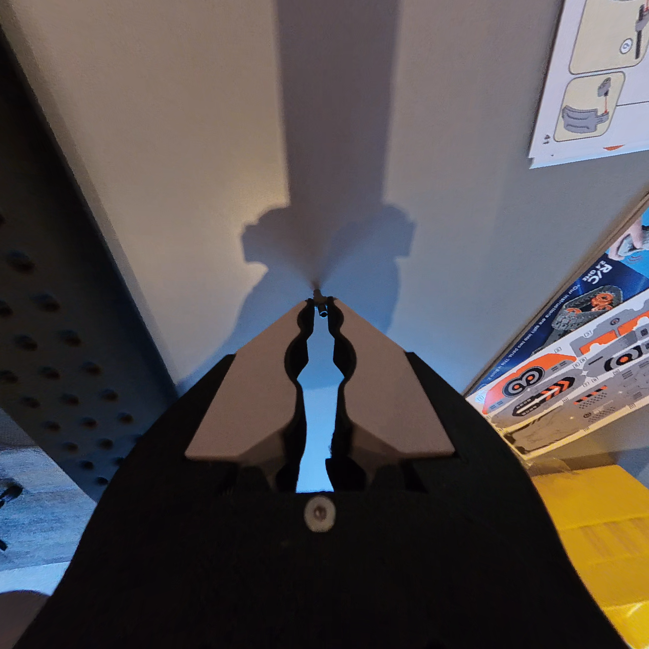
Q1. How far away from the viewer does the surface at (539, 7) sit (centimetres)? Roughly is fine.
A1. approximately 11 cm

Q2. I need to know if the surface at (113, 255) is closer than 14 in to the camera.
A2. yes

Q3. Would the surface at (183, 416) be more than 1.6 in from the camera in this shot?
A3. yes

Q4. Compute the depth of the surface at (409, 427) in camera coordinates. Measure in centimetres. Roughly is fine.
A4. approximately 7 cm

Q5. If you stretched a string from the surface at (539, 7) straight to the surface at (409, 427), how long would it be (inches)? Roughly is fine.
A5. approximately 7 in

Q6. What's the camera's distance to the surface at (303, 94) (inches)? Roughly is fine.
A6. approximately 5 in

